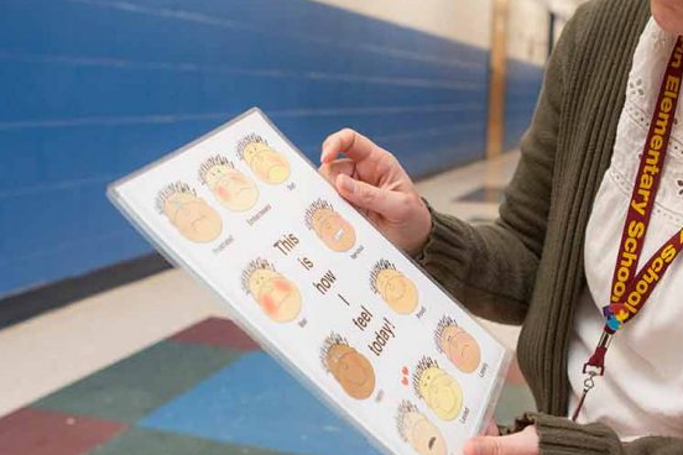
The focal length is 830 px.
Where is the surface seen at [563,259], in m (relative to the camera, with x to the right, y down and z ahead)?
(0.24, 0.03, 0.90)

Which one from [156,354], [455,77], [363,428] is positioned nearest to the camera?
[363,428]

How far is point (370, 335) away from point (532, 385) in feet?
1.09

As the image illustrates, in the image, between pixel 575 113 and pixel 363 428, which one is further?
pixel 575 113

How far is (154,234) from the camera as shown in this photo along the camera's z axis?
0.62 m

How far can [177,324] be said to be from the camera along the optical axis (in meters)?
2.62

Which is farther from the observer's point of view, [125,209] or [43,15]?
[43,15]

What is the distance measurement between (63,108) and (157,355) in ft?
2.97

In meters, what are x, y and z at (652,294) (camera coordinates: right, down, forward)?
(0.32, 0.07, 0.82)

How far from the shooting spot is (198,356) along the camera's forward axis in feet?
7.58

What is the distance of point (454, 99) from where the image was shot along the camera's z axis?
728 cm

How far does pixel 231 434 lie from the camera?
1.79 meters

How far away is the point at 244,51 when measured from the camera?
3725 millimetres

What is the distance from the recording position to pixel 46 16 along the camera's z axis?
2613 millimetres

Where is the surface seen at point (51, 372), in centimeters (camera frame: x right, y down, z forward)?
(-73, 37, 214)

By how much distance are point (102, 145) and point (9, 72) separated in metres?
0.48

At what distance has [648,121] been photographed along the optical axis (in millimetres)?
881

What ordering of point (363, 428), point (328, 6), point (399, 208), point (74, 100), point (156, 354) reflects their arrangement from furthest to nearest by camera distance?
point (328, 6) → point (74, 100) → point (156, 354) → point (399, 208) → point (363, 428)

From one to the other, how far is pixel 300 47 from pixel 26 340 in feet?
7.59

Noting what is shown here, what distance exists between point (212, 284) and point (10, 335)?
2.02m

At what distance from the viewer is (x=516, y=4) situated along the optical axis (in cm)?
983

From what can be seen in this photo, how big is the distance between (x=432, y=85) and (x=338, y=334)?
6.05 m

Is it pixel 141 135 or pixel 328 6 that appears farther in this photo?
pixel 328 6
